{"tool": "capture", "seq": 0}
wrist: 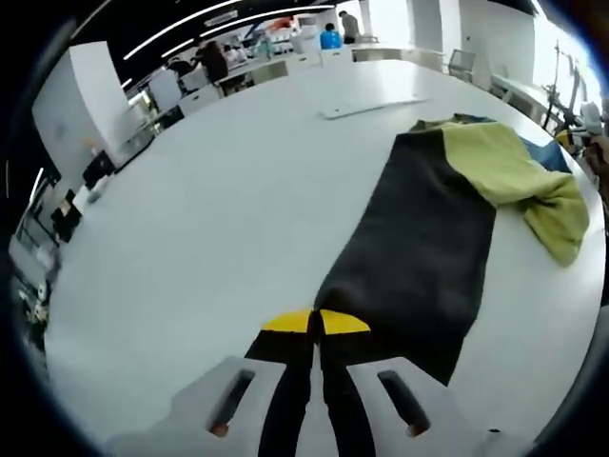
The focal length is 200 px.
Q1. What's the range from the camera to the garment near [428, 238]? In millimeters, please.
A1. approximately 146 millimeters

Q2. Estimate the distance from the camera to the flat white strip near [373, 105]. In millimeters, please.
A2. approximately 344 millimeters

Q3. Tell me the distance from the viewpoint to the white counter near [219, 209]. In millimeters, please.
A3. approximately 234 millimeters

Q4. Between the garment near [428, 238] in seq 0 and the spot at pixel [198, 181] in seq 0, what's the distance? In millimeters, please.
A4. approximately 329 millimeters

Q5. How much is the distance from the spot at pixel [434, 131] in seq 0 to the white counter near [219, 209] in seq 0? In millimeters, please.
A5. approximately 300 millimeters

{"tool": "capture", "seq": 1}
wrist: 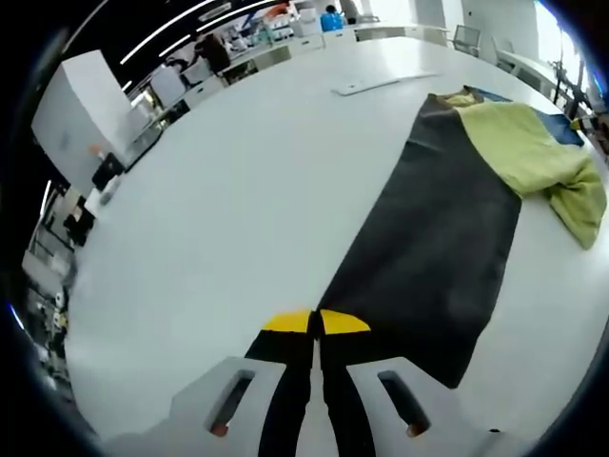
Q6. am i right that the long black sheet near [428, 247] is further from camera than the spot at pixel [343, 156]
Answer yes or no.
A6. no

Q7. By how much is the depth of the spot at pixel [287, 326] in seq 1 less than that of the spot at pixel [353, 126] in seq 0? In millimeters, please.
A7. 206 millimeters

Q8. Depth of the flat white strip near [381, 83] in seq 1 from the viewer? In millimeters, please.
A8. approximately 301 millimeters

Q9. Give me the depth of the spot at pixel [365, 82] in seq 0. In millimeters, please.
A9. approximately 467 millimeters

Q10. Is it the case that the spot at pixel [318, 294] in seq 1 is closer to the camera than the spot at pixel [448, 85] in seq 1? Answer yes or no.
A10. yes

